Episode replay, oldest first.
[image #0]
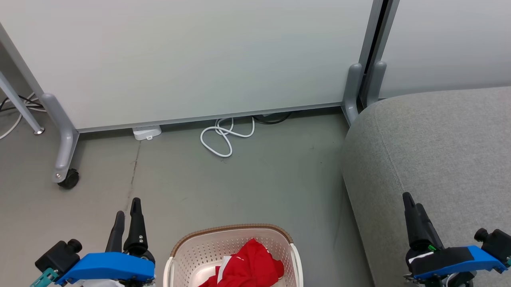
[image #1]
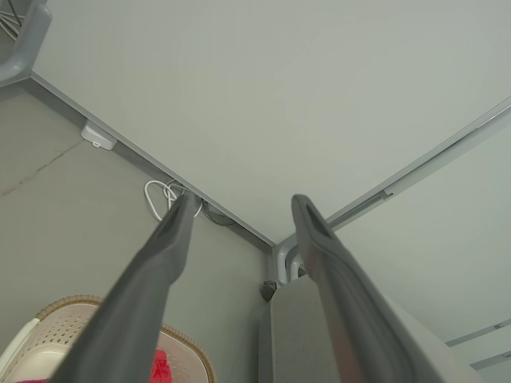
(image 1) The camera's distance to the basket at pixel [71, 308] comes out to 35.9 cm.
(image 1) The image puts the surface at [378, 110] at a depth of 68.1 cm.
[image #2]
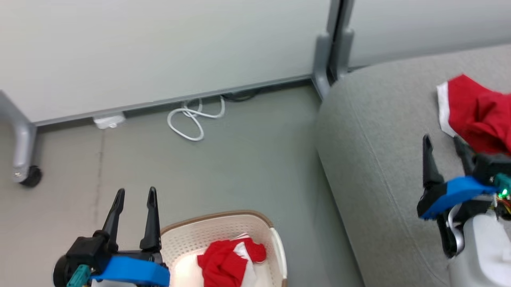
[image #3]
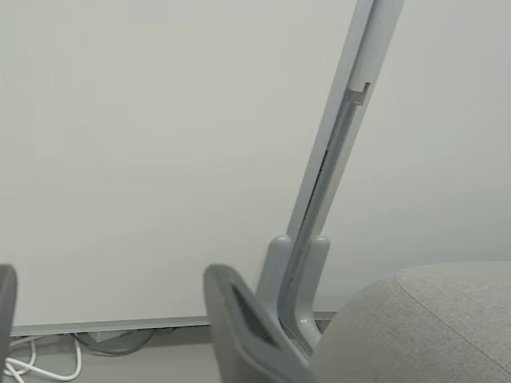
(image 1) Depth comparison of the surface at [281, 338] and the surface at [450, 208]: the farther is the surface at [450, 208].
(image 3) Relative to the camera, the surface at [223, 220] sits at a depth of 81.8 cm.
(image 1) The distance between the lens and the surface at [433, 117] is 68.9 cm.
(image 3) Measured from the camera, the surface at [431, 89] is 89.9 cm away.
